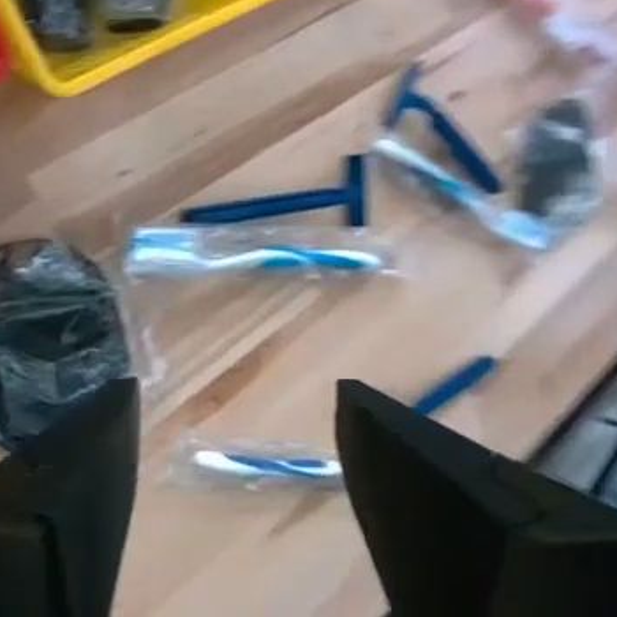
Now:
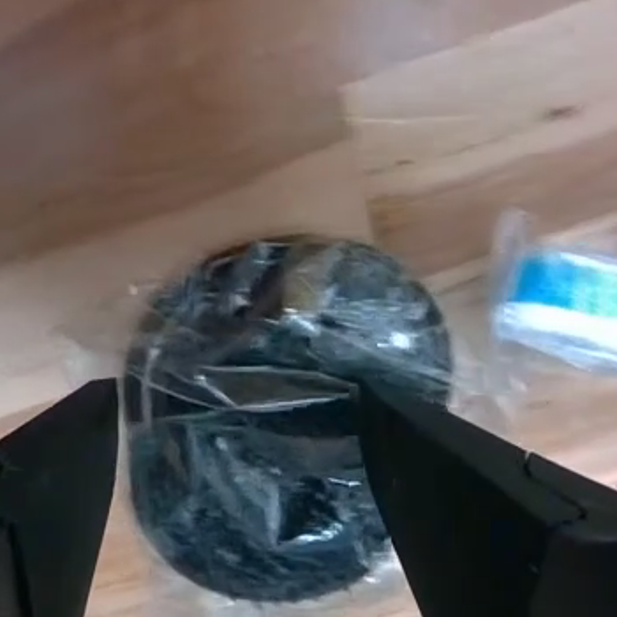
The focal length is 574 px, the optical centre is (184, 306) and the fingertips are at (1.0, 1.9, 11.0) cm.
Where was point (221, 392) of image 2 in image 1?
out of view
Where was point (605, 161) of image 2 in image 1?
[151, 189]
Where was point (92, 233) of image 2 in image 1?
out of view
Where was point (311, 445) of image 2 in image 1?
[60, 344]
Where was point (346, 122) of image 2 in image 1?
[33, 191]
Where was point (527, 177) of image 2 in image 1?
[120, 202]
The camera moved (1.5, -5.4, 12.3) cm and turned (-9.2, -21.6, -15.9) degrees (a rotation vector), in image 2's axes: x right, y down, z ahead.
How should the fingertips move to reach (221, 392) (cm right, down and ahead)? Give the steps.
In image 1: out of view, so can't triangulate
Depth by eye ≈ 11.5 cm
Right of the camera = (x - centre x) * depth / focal length = (221 - 184) * 11.5 / 574 = 0.7 cm
Down from the camera = (y - centre y) * depth / focal length = (392 - 306) * 11.5 / 574 = 1.7 cm
From the fingertips = (right, down, depth) - fingertips = (0.7, 1.7, 11.5) - (1.0, 1.9, 11.0) = (-0.3, -0.2, 0.5) cm
Between the fingers? maybe
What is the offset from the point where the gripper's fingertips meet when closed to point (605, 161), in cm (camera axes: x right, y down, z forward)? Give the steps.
In image 1: (151, 189)
Lens distortion: small
With the camera's turn undone = (151, 189) rotated by (9.2, 21.6, 15.9) degrees = (428, 105)
Shift in x = 428 - 605 = -177 px
Pixels from centre = 428 - 184 = 244 px
Depth = (focal length * move right - pixels from centre * move ahead) / shift = (574 * 1.5 - 244 * 12.3) / (-177) = (861 - 3001.2) / (-177) = -2140.2 / (-177) = 12.1 cm
Right of the camera = (x - centre x) * depth / focal length = (605 - 184) * 12.1 / 574 = 8.9 cm
Down from the camera = (y - centre y) * depth / focal length = (161 - 306) * 12.1 / 574 = -3.1 cm
From the fingertips = (right, down, depth) - fingertips = (8.9, -3.1, 12.1) - (1.0, 1.9, 11.0) = (7.9, -5.0, 1.1) cm
Between the fingers? no
